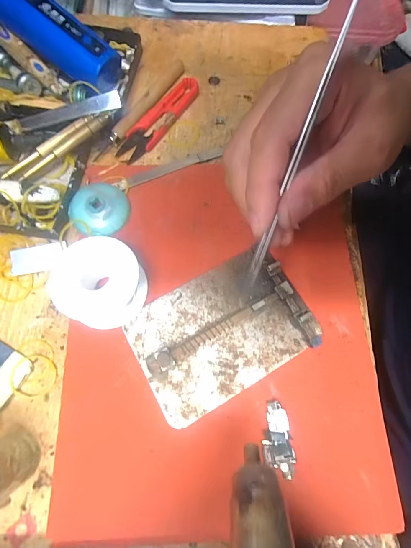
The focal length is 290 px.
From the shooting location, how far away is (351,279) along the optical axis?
0.217m

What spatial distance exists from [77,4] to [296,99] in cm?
52.0

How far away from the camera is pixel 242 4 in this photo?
30.1cm

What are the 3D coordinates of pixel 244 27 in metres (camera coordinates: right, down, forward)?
(0.041, -0.259, 0.305)

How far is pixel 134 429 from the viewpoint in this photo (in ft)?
0.594

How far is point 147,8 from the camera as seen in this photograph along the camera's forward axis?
1.044ft

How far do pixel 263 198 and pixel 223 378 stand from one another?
116mm

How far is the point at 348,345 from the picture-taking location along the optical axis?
0.654ft

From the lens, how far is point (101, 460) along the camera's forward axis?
17.5 cm

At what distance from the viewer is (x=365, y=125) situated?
0.487 feet

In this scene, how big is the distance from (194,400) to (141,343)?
0.050 meters

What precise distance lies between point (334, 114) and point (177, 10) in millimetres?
266

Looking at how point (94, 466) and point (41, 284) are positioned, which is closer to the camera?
point (94, 466)

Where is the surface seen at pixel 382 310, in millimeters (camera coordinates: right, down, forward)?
(214, 44, 350)

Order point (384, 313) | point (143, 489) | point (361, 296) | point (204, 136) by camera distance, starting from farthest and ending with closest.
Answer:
1. point (384, 313)
2. point (204, 136)
3. point (361, 296)
4. point (143, 489)

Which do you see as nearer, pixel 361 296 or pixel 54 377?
pixel 54 377

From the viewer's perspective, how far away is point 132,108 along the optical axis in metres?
0.253

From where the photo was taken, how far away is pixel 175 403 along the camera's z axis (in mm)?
183

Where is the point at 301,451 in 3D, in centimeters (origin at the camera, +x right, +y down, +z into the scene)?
(5.9, 10.9, 17.8)

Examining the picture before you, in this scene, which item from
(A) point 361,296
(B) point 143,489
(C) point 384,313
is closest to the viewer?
(B) point 143,489

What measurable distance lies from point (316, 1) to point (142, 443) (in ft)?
1.420

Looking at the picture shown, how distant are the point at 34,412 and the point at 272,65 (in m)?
0.357

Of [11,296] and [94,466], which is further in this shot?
[11,296]
